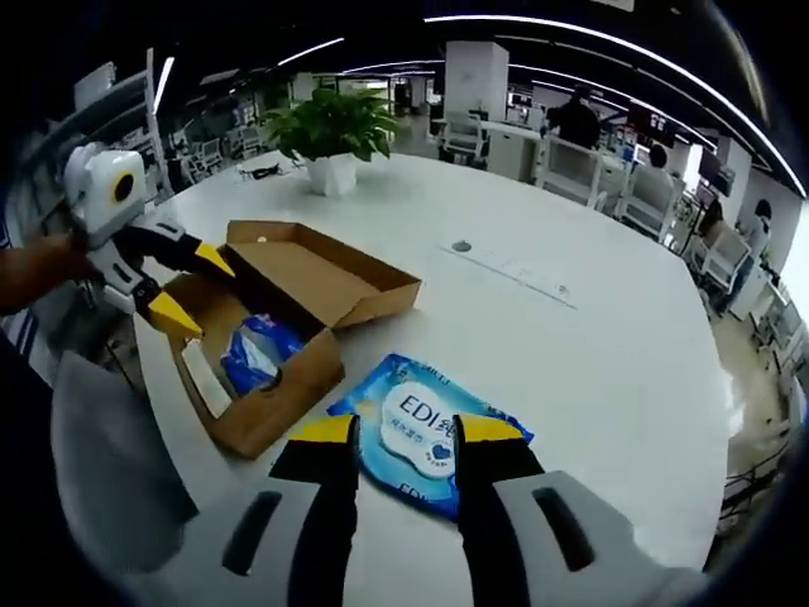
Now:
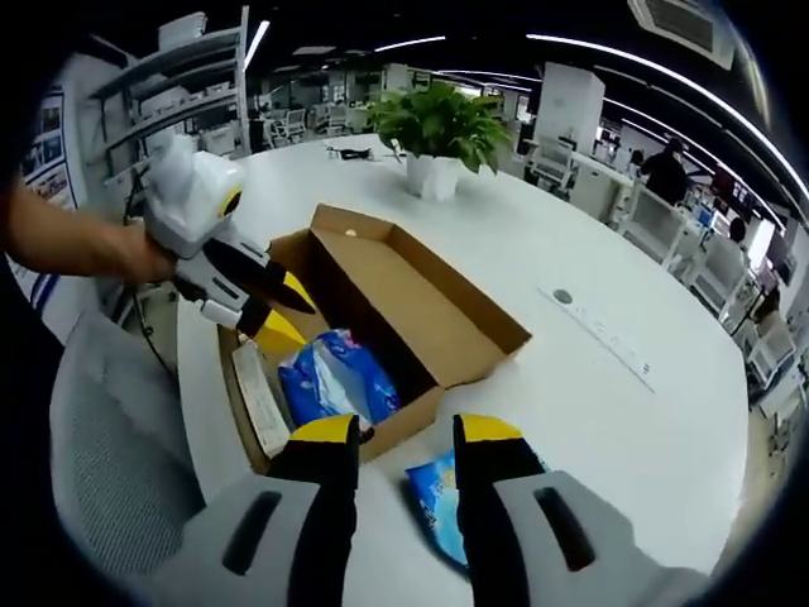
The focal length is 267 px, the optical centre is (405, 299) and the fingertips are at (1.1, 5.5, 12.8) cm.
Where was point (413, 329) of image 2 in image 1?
[310, 295]
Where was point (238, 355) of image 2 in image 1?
[186, 354]
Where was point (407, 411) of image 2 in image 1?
[306, 352]
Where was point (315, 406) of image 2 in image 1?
[246, 374]
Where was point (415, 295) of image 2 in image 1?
[316, 273]
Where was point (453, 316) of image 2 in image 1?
[349, 281]
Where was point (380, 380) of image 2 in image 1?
[293, 342]
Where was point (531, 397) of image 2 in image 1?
[435, 333]
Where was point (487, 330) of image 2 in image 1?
[378, 284]
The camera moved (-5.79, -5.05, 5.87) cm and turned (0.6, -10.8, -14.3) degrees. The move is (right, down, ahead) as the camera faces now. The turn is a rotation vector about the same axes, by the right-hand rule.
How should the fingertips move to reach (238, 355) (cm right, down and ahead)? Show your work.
In image 1: (186, 354)
Lens distortion: too large to triangulate
Depth ≈ 22.6 cm
Right of the camera ≈ -16.8 cm
Down from the camera ≈ 5.7 cm
Offset = (right, down, depth) − fingertips = (-16.8, 5.7, 22.6) − (1.1, 5.5, 12.8) = (-17.9, 0.2, 9.8) cm
Is that point where the fingertips would close? no
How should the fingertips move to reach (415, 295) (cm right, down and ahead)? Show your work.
In image 1: (316, 273)
Lens distortion: too large to triangulate
Depth ≈ 33.2 cm
Right of the camera = (x − centre x) × depth / focal length = (415 − 405) × 33.2 / 267 = 1.2 cm
Down from the camera = (y − centre y) × depth / focal length = (295 − 299) × 33.2 / 267 = -0.5 cm
Offset = (right, down, depth) − fingertips = (1.2, -0.5, 33.2) − (1.1, 5.5, 12.8) = (0.1, -6.0, 20.4) cm
Is that point where the fingertips would close? no
